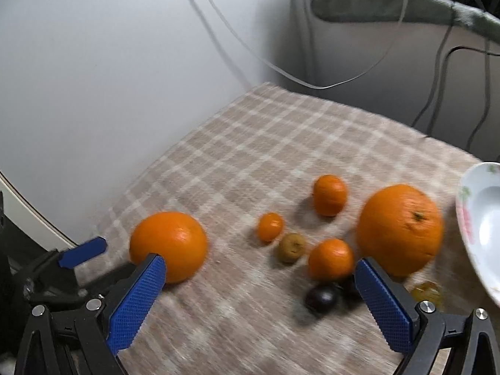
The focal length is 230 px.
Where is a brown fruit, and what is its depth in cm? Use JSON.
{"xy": [293, 244], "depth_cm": 18.4}
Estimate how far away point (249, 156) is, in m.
0.293
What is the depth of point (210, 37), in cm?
30.9
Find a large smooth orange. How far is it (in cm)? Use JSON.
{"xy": [175, 236], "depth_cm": 17.3}
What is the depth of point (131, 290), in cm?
7.3
